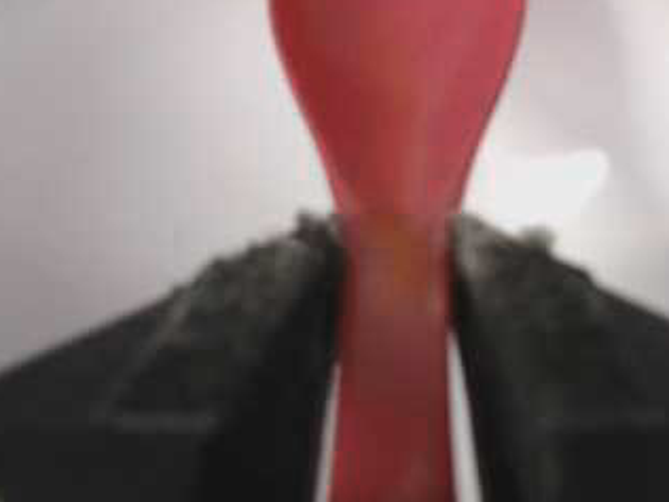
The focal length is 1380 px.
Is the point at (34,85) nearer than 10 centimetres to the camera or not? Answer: No
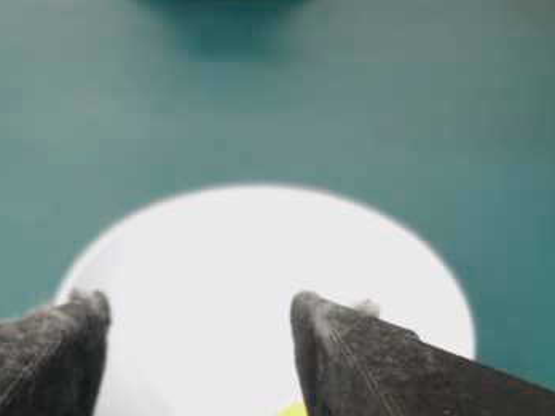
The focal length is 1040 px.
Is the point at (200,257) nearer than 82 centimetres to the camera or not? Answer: Yes
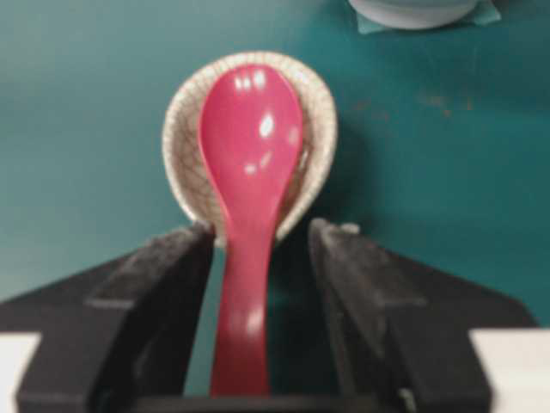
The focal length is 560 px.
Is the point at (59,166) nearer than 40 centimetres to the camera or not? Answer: Yes
